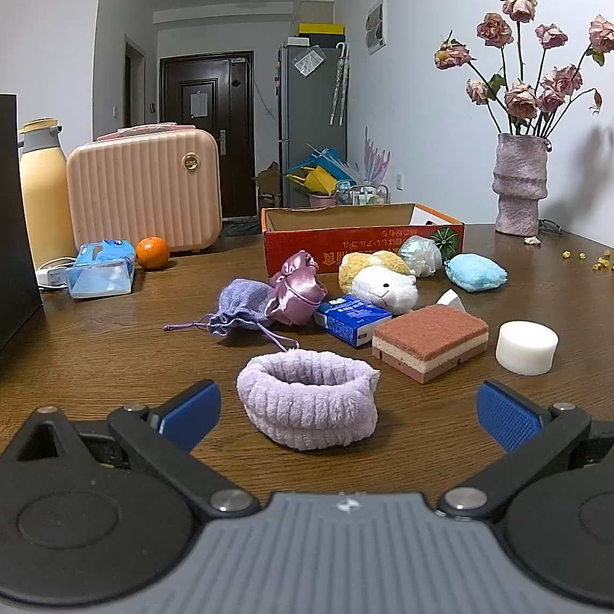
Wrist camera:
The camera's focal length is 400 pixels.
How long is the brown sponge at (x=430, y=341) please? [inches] 4.3 inches.
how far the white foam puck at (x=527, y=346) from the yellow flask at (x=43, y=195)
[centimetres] 83.1 centimetres.
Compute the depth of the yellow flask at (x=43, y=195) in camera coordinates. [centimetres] 59.9 centimetres.
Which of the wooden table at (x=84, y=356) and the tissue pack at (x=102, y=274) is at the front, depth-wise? The wooden table.
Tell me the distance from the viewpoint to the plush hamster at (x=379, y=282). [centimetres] 45.7 centimetres.
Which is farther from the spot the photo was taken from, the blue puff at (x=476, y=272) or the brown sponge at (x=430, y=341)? The blue puff.
